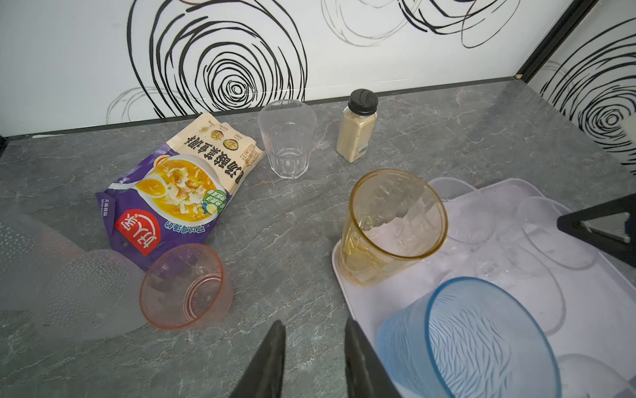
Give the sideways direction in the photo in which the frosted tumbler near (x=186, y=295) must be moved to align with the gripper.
right
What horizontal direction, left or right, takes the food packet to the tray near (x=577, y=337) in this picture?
right
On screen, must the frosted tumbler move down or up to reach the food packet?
up
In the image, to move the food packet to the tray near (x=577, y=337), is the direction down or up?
down
